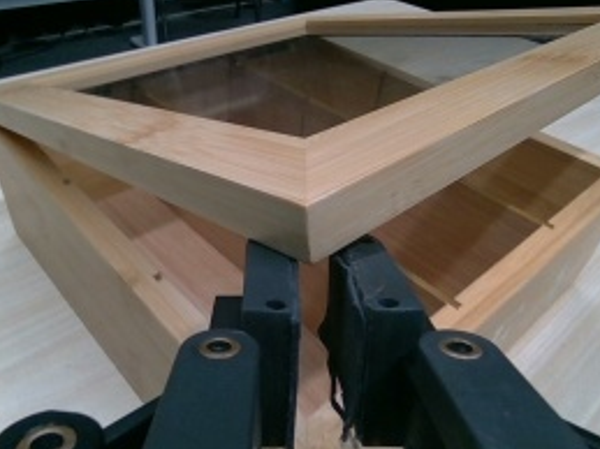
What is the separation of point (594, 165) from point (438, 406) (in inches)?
9.22

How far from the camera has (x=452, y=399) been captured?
62 mm

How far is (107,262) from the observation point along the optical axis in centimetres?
16.9

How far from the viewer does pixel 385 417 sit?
7.9 centimetres

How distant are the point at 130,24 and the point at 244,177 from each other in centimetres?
279.8

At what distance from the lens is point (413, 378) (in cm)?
7.4

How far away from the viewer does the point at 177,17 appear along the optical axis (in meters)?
2.681

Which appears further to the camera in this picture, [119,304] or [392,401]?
[119,304]

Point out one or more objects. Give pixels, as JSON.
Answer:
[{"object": "glass-paned lid", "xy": [320, 142]}]

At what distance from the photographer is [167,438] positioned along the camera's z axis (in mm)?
53

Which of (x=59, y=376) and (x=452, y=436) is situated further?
(x=59, y=376)

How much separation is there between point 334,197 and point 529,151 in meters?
0.223

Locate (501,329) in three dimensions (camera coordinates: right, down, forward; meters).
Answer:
(0.077, 0.041, 0.198)

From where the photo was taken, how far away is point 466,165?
0.124 meters

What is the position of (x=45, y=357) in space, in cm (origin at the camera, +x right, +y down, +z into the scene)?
(-11.7, 6.1, 21.9)

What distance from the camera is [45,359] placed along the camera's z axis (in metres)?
0.218

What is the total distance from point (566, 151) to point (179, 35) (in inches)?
98.19

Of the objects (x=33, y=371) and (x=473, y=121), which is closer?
(x=473, y=121)
